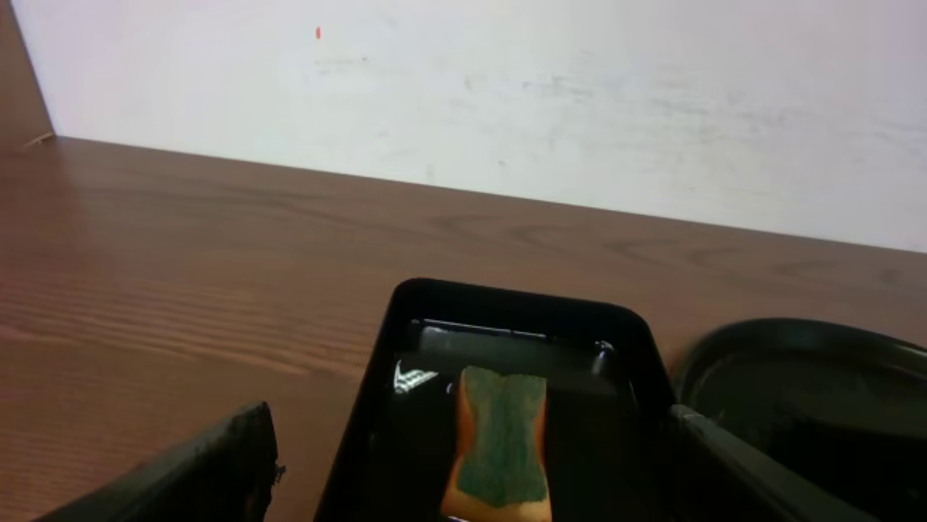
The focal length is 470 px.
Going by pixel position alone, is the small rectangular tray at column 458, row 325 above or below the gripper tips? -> above
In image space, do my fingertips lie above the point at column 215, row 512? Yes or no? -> yes
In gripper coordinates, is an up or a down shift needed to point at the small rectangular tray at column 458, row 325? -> down
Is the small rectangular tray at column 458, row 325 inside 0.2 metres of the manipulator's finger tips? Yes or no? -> no
